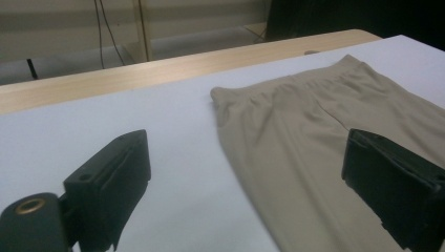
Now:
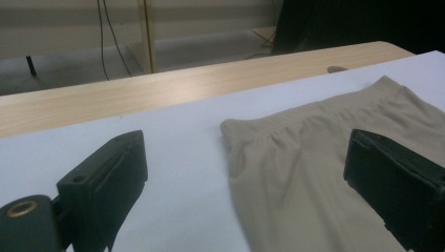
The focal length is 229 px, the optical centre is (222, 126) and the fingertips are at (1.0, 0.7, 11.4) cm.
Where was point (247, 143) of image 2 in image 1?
[231, 104]
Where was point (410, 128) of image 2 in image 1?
[365, 93]
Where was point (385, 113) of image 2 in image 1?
[345, 83]
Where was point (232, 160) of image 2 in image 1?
[219, 114]
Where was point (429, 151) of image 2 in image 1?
[378, 109]
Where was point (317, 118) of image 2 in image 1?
[287, 85]
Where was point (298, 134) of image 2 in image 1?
[271, 97]
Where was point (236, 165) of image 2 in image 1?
[222, 118]
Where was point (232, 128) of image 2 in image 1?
[219, 93]
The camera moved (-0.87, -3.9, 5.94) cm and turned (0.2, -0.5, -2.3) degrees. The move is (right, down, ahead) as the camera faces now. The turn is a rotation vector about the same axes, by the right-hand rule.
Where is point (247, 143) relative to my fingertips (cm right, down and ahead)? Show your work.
Same point in image 1: (231, 104)
Lens distortion: small
Without the rotation = (231, 104) rotated by (-0.2, 0.5, 2.3) degrees = (234, 105)
Parallax in y = 105 - 143 = -38 px
Pixels from centre = 105 - 126 = -21 px
Depth = (focal length * move down - pixels from centre * move ahead) / parallax = (229 * (-3.9) - (-21) * 5.94) / (-38) = (-893.1 - (-124.74)) / (-38) = -768.36 / (-38) = 20.2 cm
Right of the camera = (x - centre x) * depth / focal length = (247 - 222) * 20.2 / 229 = 2.2 cm
Down from the camera = (y - centre y) * depth / focal length = (143 - 126) * 20.2 / 229 = 1.5 cm
Offset = (right, down, depth) - fingertips = (2.2, 1.5, 20.2) - (1.0, 0.7, 11.4) = (1.2, 0.8, 8.8) cm
Between the fingers? no
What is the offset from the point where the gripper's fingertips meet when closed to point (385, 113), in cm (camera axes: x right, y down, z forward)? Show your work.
Same point in image 1: (345, 83)
Lens distortion: small
Without the rotation = (345, 83) rotated by (-0.2, 0.5, 2.3) degrees = (349, 89)
Parallax in x = 349 - 385 = -36 px
Pixels from centre = 349 - 222 = 127 px
Depth = (focal length * move right - pixels from centre * move ahead) / parallax = (229 * (-0.87) - 127 * 5.94) / (-36) = (-199.23 - 754.38) / (-36) = -953.61 / (-36) = 26.5 cm
Right of the camera ≈ 19.1 cm
Down from the camera ≈ -1.4 cm
Offset = (right, down, depth) - fingertips = (19.1, -1.4, 26.5) - (1.0, 0.7, 11.4) = (18.1, -2.1, 15.1) cm
Between the fingers? no
